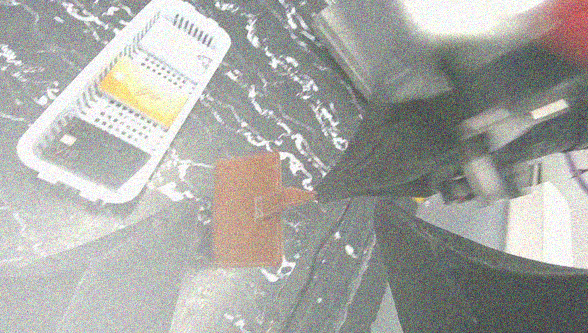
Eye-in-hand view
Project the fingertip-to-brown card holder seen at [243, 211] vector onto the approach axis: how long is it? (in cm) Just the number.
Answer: 6.4
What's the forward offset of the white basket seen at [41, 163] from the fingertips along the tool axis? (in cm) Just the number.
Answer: 8.9
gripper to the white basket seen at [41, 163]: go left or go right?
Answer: left
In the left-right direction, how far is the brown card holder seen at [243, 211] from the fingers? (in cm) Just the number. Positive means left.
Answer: +3.9
